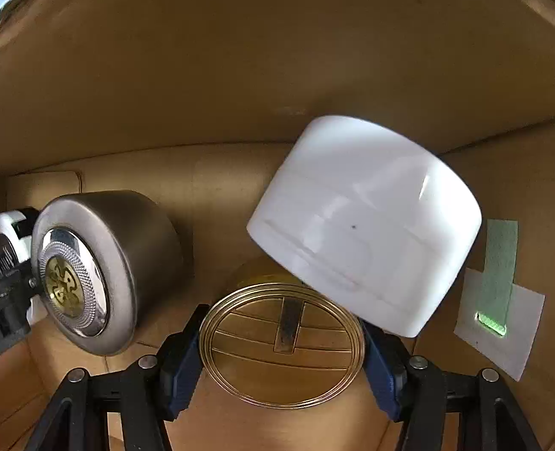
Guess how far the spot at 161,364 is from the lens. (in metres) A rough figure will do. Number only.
0.07
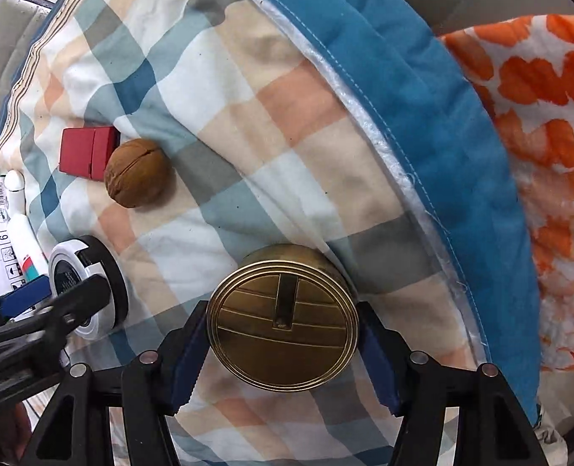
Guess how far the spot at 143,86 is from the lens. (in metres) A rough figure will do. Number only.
0.12
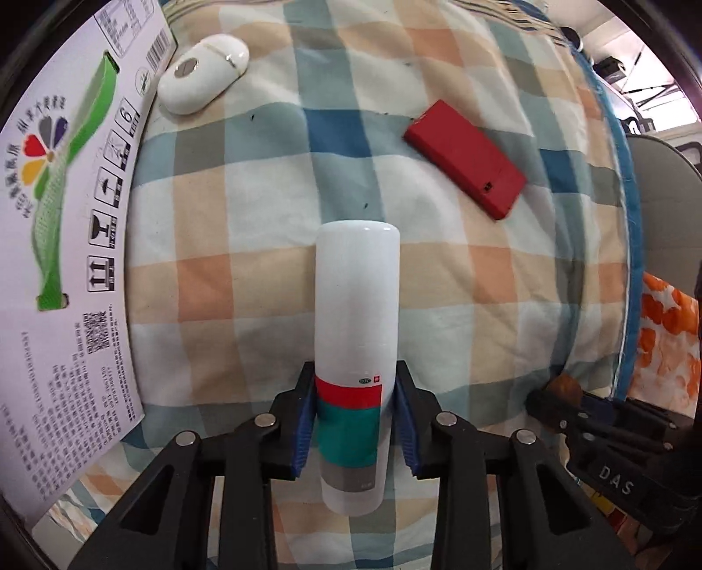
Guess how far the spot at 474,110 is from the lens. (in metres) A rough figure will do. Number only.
0.12
